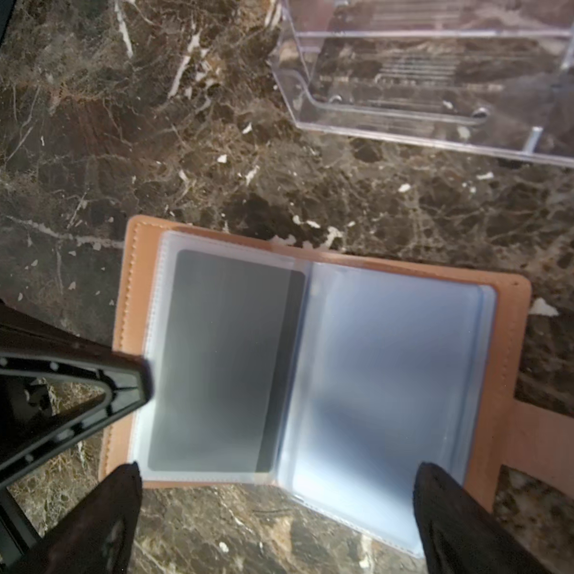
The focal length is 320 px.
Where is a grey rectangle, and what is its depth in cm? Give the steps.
Pixel: (235, 303)
Opposite edges: (160, 358), (288, 379)
Span in pixels = √((288 − 160)² + (379 − 358)²) = 130 px
Real span ≈ 5.3 cm
Distance = focal length × real span / span in pixels = 320 × 5.3 / 130 = 13.0 cm
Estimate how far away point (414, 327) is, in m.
0.12
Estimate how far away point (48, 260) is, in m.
0.25
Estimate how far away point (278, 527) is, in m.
0.15
